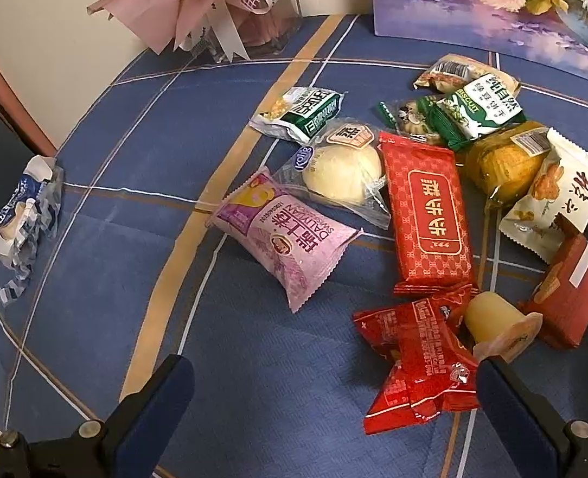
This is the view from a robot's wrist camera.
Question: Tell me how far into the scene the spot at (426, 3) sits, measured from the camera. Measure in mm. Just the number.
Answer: 304

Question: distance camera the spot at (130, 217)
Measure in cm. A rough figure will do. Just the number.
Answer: 31

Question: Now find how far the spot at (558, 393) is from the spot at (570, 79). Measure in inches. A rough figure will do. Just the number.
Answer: 14

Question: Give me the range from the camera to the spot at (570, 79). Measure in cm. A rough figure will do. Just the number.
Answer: 26

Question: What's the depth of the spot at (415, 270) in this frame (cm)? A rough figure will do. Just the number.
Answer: 18

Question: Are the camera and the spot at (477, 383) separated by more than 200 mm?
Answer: No.

